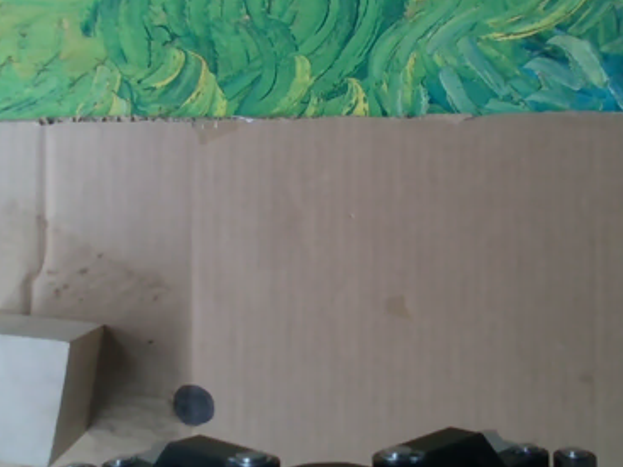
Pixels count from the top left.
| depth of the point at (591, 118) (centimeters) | 41.9 |
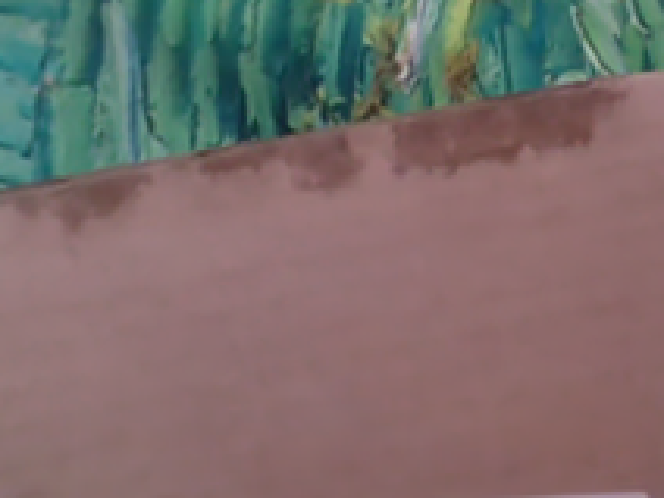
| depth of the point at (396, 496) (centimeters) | 32.6 |
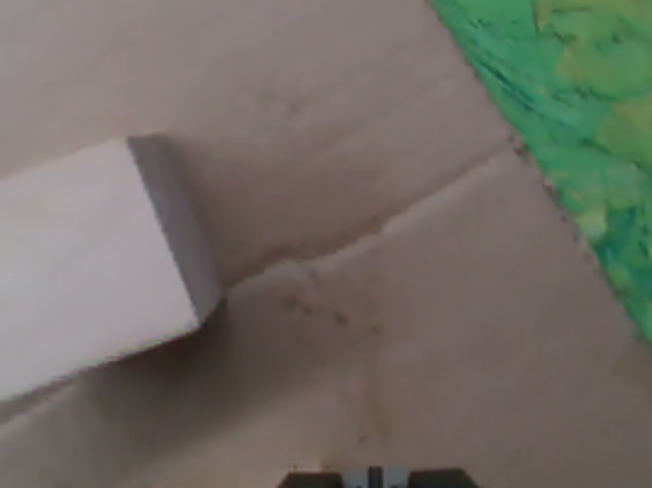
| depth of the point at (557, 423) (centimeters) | 37.4 |
